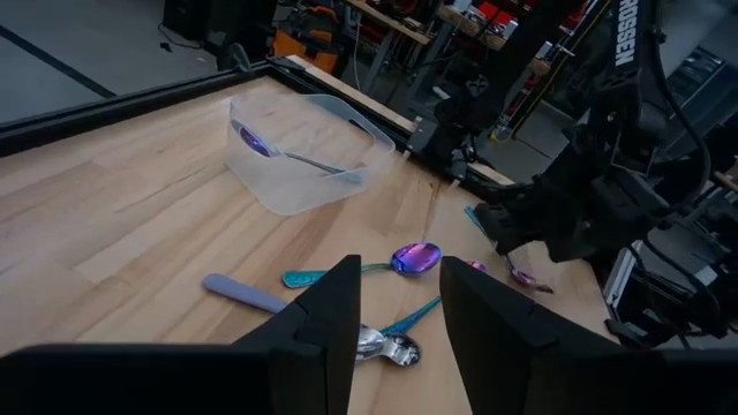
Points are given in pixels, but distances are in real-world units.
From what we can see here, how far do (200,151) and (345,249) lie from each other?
21.5 centimetres

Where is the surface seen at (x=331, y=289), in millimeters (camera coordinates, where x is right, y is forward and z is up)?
(-9, 80, -17)

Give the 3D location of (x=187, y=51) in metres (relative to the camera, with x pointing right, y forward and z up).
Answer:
(-1.218, 2.451, 1.059)

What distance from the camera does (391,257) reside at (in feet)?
1.522

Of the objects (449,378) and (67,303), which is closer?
(67,303)

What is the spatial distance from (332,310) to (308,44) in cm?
259.0

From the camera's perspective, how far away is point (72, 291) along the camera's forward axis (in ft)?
0.890

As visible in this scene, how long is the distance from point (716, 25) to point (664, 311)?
5.043m

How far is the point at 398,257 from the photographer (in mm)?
451

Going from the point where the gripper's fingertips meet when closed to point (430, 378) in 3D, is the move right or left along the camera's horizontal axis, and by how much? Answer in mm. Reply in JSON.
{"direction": "right", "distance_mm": 46}

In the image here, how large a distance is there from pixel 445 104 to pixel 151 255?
0.517 meters

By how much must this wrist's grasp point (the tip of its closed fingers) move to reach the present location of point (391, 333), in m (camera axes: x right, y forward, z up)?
(0.010, 0.258, -0.102)

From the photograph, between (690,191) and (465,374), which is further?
(690,191)

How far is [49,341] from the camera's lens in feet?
0.800

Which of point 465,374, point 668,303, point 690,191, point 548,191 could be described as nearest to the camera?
point 465,374

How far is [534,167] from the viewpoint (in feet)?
11.450

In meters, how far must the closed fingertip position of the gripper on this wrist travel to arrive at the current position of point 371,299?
0.299

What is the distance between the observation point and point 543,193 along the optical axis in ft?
1.581

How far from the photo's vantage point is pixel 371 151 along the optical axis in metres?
0.662

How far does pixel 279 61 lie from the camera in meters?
0.749

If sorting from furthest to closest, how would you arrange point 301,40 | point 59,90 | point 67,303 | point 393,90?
point 393,90, point 301,40, point 59,90, point 67,303

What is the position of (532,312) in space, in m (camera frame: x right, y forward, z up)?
(0.030, 0.070, -0.019)

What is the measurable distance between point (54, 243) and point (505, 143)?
3.808 m

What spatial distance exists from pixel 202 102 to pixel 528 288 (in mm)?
553

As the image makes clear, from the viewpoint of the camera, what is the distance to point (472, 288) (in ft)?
0.269

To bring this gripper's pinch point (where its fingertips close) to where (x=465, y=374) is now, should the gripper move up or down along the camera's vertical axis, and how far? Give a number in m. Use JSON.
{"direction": "down", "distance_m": 0.019}

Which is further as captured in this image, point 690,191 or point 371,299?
point 690,191
